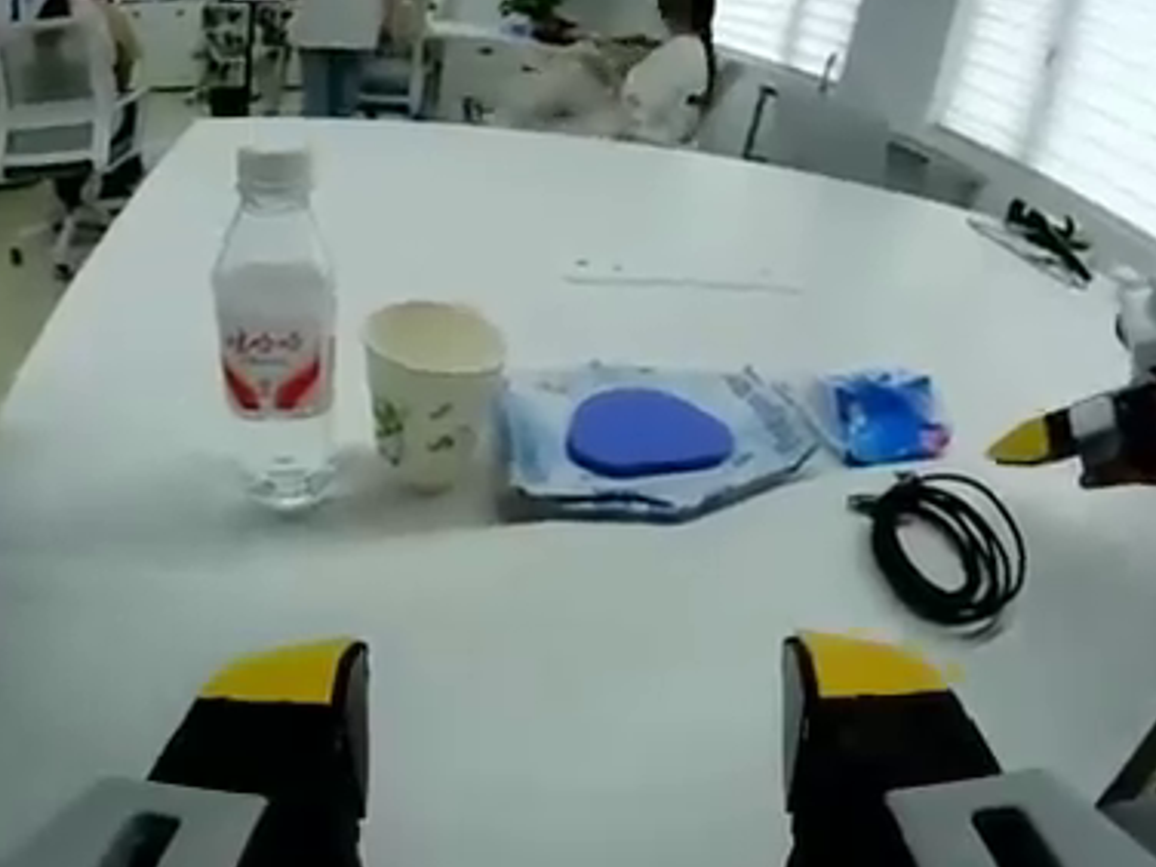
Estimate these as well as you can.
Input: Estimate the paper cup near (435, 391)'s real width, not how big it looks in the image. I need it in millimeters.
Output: 61 millimeters
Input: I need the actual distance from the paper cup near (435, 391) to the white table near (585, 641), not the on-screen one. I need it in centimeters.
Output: 13.3 centimeters
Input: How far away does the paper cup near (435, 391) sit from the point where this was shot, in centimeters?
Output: 29.4 centimeters
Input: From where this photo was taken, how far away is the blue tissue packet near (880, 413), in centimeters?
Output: 47.7 centimeters
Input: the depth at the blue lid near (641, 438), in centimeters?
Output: 39.3 centimeters
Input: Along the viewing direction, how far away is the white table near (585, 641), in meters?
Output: 0.274 meters
